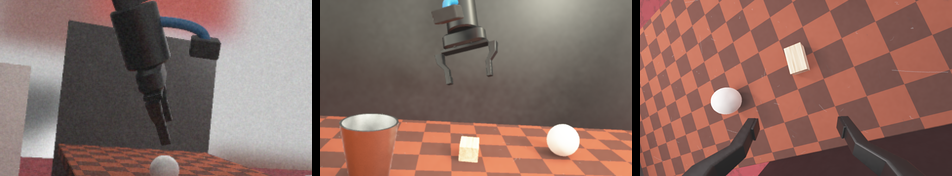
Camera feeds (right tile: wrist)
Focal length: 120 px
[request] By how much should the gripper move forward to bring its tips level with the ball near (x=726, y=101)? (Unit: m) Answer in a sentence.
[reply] Measured along the approach axis, the fingertips are short of the ball near (x=726, y=101) by 0.112 m.
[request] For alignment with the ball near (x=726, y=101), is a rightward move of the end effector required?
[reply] no
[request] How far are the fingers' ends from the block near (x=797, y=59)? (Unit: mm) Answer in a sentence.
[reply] The block near (x=797, y=59) is located 124 mm from the end effector's fingertips.
